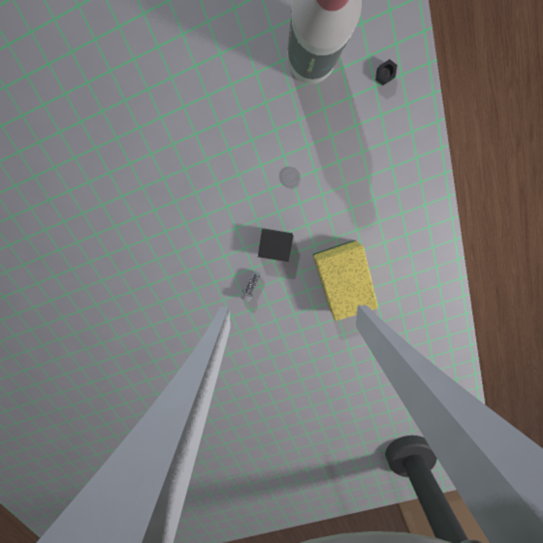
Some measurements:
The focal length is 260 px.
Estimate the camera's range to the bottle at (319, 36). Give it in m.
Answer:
0.210 m.
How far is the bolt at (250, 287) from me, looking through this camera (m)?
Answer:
0.370 m.
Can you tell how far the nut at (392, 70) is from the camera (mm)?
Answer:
288 mm.
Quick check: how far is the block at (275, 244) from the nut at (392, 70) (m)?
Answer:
0.237 m.
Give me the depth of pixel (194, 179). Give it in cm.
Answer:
33.4 cm.
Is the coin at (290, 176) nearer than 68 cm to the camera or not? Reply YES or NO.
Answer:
YES.
